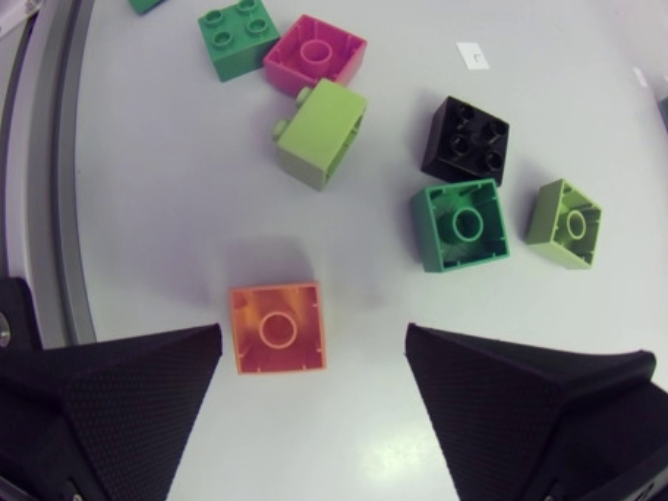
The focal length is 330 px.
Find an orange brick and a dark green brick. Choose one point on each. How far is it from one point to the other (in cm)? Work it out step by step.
Orange brick: pixel (277, 328), depth: about 11.6 cm
Dark green brick: pixel (238, 34), depth: about 12.3 cm
Gap across the image: about 12.5 cm
Depth gap = 12.3 - 11.6 = 0.7 cm
Distance = sqrt(gap across the image^2 + depth gap^2) = sqrt(12.5^2 + 0.7^2) = 12.5 cm
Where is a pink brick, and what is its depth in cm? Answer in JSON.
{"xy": [312, 53], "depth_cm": 12.4}
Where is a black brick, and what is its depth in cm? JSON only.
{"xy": [466, 139], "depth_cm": 11.8}
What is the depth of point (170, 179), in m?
0.137
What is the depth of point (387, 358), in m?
0.134
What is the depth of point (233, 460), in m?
0.129
